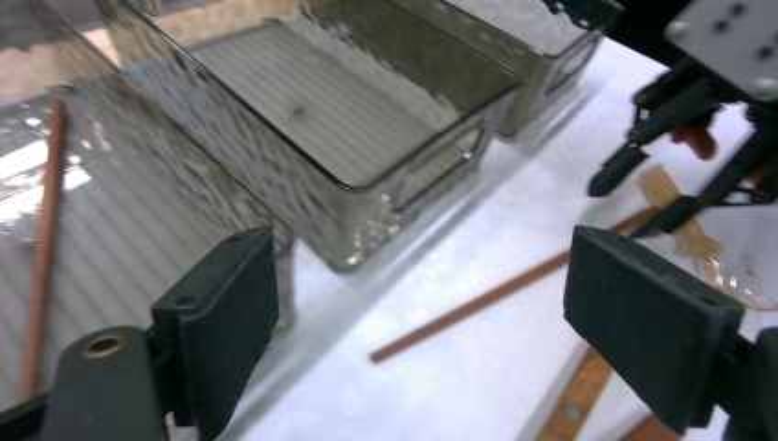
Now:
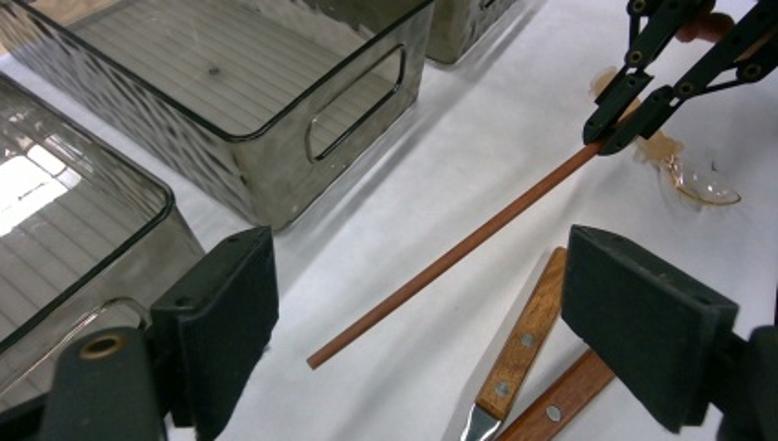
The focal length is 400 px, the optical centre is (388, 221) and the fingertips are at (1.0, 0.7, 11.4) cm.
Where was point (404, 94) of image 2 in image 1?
[472, 162]
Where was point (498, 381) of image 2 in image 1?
out of view
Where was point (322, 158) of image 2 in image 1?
[401, 211]
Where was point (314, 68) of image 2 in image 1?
[388, 123]
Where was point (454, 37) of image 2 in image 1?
[519, 115]
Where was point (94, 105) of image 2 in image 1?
[194, 127]
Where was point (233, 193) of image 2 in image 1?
[319, 232]
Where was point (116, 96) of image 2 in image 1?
[227, 125]
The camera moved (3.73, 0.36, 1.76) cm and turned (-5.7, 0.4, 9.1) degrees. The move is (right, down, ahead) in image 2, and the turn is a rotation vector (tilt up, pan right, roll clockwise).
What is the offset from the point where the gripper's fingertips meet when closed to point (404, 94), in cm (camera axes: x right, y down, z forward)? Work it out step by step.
Match in image 1: (472, 162)
Lens distortion: small
With the camera's turn undone = (472, 162) rotated by (5.7, -0.4, -9.1) degrees = (457, 108)
Parallax in x = 457 − 404 = 53 px
Pixels from centre = 457 − 388 = 69 px
Depth = (focal length × move right − pixels from centre × move ahead) / parallax = (400 × 3.73 − 69 × 1.76) / 53 = (1492 − 121.44) / 53 = 1370.56 / 53 = 25.9 cm
Right of the camera = (x − centre x) × depth / focal length = (404 − 388) × 25.9 / 400 = 1.0 cm
Down from the camera = (y − centre y) × depth / focal length = (94 − 221) × 25.9 / 400 = -8.2 cm
From the fingertips = (right, down, depth) − fingertips = (1.0, -8.2, 25.9) − (1.0, 0.7, 11.4) = (0.0, -8.9, 14.5) cm
Would closing now pinch that exact spot? no
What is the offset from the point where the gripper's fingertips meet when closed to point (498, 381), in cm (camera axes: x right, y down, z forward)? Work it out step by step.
Match in image 1: out of view, so can't triangulate
Estimated depth ≈ 17.4 cm
Right of the camera = (x − centre x) × depth / focal length = (498 − 388) × 17.4 / 400 = 4.8 cm
Down from the camera = (y − centre y) × depth / focal length = (381 − 221) × 17.4 / 400 = 7.0 cm
From the fingertips = (right, down, depth) − fingertips = (4.8, 7.0, 17.4) − (1.0, 0.7, 11.4) = (3.8, 6.3, 6.0) cm
Would closing now pinch that exact spot? no
